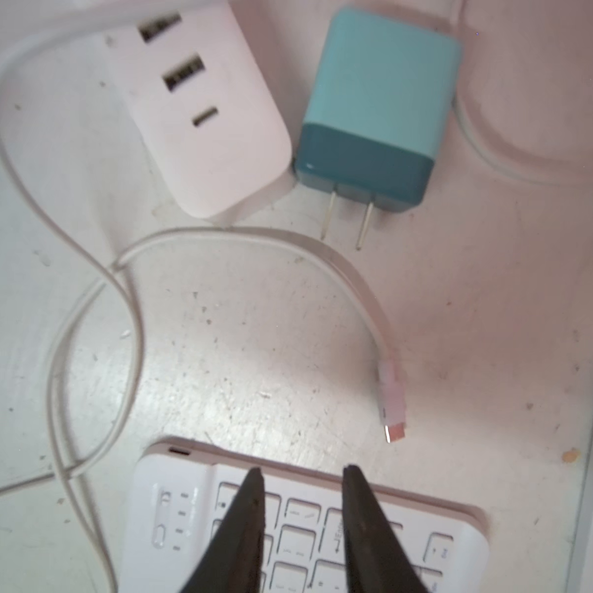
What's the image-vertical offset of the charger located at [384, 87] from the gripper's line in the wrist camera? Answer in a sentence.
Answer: You need 9.6 centimeters up.
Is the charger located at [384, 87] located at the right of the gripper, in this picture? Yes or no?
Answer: Yes.
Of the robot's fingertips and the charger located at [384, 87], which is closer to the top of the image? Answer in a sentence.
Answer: The charger located at [384, 87] is closer to the top edge than the robot's fingertips.
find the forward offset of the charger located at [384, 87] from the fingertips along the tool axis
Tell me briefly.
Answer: 5.1 centimeters forward.
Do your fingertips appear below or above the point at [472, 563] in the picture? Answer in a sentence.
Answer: The fingertips appear above the point at [472, 563] in the picture.
